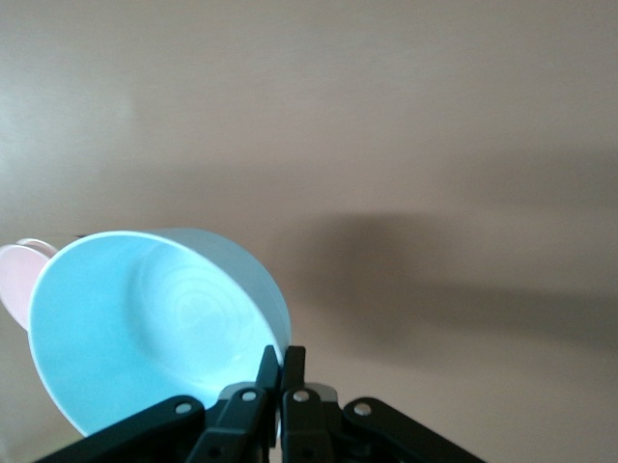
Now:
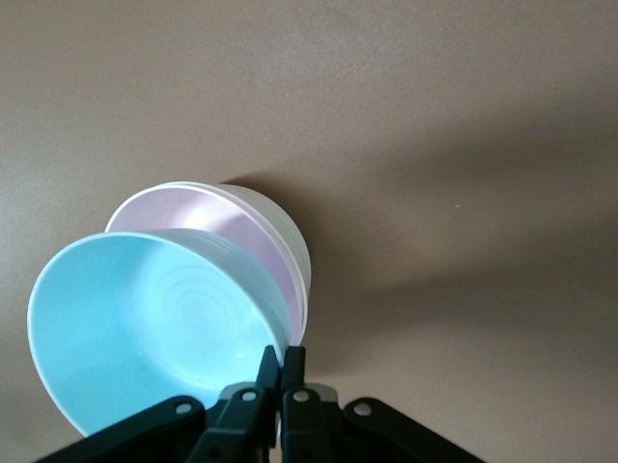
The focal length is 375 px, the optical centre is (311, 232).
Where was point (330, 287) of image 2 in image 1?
hidden
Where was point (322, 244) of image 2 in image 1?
hidden
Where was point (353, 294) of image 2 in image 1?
hidden
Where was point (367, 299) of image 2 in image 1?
hidden
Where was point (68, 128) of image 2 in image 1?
[12, 179]
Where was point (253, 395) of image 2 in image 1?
on the gripper
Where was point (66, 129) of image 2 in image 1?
[11, 179]
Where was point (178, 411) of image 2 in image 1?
on the gripper
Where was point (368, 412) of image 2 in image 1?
on the gripper
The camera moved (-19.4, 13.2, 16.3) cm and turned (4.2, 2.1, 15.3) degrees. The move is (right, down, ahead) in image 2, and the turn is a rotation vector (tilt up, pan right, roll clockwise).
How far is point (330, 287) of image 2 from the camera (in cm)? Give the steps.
Same point in image 1: hidden, so can't triangulate
Estimated depth ≈ 22.7 cm
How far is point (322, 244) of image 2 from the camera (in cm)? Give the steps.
Same point in image 1: hidden, so can't triangulate
Estimated depth ≈ 22.0 cm
